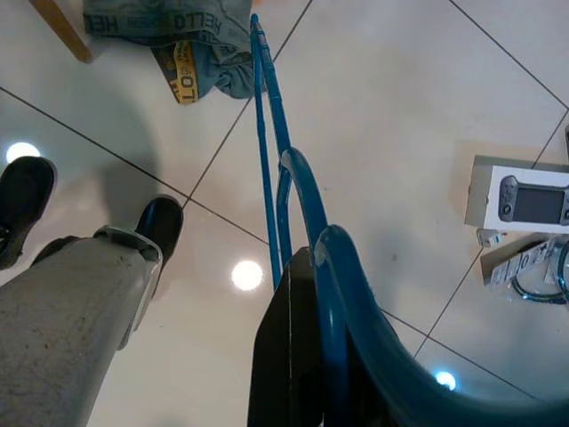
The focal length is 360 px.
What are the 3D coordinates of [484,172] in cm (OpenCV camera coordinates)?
(40.6, -6.9, 71.6)

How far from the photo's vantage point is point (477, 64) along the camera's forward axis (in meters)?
0.716

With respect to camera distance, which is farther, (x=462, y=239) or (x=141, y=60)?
(x=462, y=239)

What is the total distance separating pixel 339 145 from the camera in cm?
67.8

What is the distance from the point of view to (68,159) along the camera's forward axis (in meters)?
0.597

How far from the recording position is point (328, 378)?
0.065 meters

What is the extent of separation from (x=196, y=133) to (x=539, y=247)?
2.480 feet

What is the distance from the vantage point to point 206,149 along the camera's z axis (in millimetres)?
633

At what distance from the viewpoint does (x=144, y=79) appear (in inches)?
23.46

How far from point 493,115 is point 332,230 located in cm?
81.5

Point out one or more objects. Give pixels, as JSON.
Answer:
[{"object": "blue hanger", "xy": [271, 159]}]

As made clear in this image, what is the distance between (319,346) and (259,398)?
0.047 feet

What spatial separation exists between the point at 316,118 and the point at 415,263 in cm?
36.5

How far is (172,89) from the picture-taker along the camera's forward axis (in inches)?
23.75

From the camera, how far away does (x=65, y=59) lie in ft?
1.874

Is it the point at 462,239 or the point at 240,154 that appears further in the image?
the point at 462,239

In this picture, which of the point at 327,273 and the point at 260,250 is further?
the point at 260,250

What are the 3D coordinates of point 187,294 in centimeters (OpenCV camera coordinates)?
(-17.6, 16.2, 66.3)
